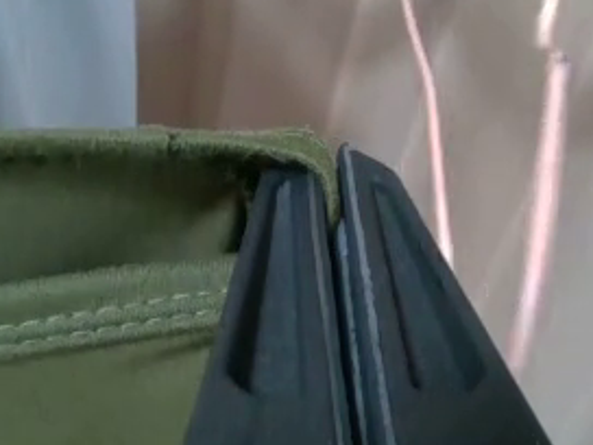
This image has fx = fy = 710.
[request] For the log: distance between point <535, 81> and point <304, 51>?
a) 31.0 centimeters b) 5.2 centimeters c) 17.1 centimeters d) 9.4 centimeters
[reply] c)
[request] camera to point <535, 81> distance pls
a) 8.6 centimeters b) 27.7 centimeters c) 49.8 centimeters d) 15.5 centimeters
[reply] c)
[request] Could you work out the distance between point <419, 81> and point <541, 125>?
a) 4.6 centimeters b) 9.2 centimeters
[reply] b)
